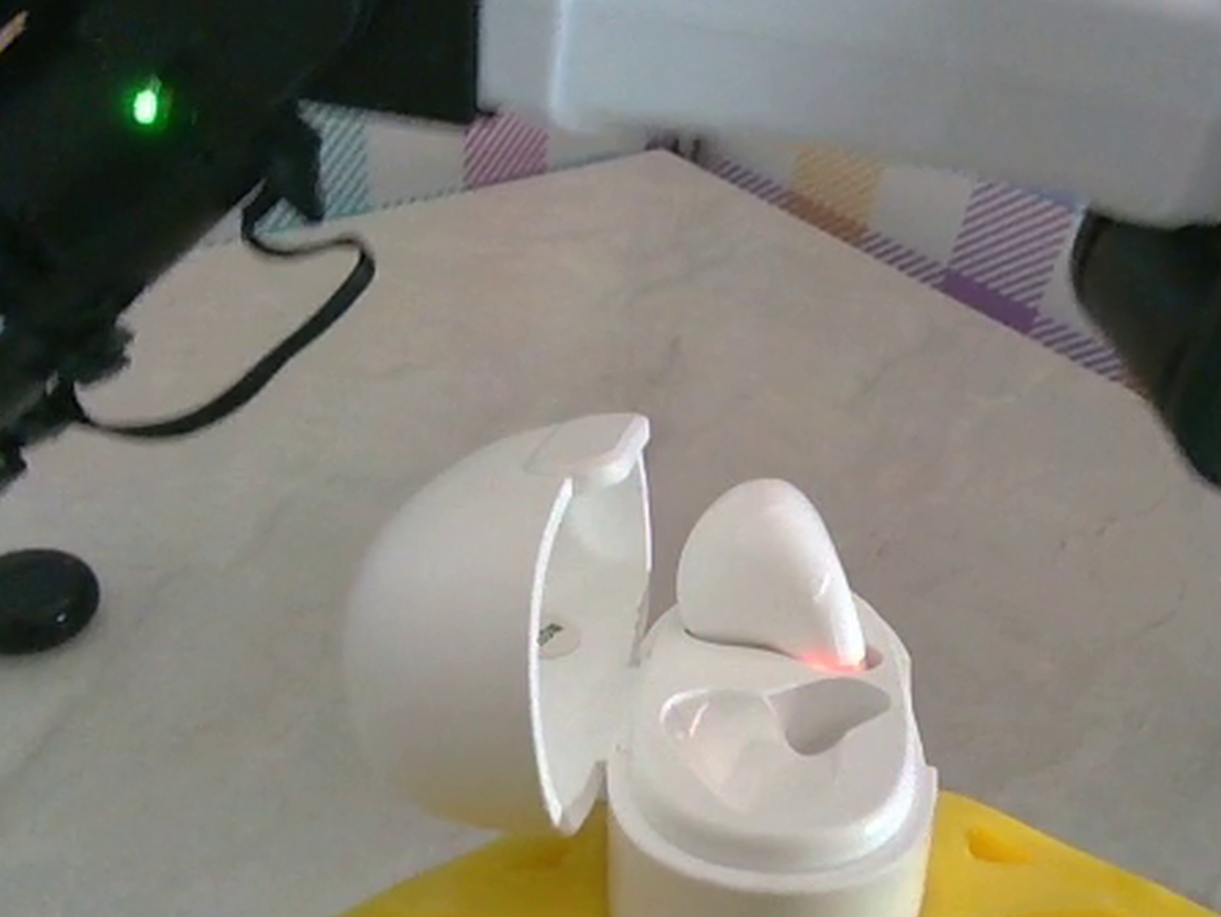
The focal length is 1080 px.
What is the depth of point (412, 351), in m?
0.64
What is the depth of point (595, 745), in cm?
7.9
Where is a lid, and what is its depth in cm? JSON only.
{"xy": [499, 600], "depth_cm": 6.6}
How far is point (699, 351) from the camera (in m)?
0.70
